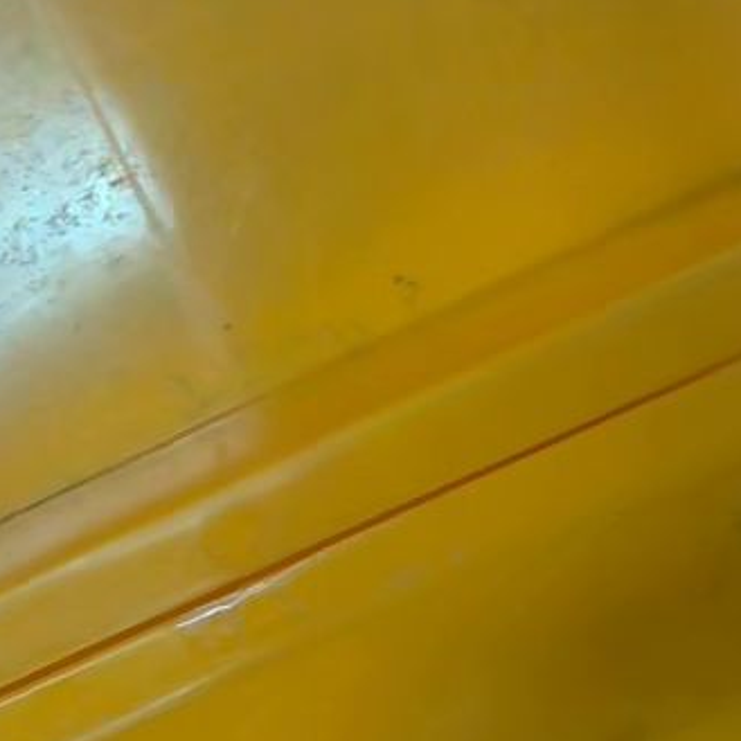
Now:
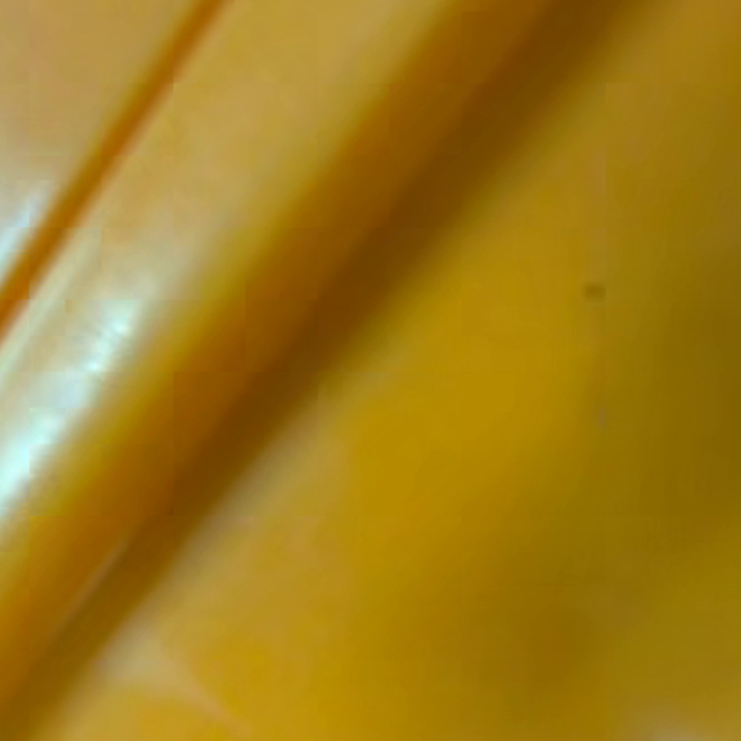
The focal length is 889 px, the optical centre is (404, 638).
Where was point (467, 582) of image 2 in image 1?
[574, 671]
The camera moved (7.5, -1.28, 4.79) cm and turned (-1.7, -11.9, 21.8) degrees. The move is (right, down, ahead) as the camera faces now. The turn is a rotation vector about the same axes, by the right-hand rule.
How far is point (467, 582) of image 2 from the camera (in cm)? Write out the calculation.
Match in image 1: (574, 671)
Lens distortion: small
Without the rotation = (574, 671) rotated by (1.7, 11.9, -21.8) degrees = (767, 540)
Parallax in x = 767 - 467 = 300 px
Pixels from centre = 767 - 404 = 363 px
Depth = (focal length · move right - pixels from centre · move ahead) / parallax = (889 · 7.5 - 363 · 4.79) / 300 = (6667.5 - 1738.77) / 300 = 4928.73 / 300 = 16.4 cm
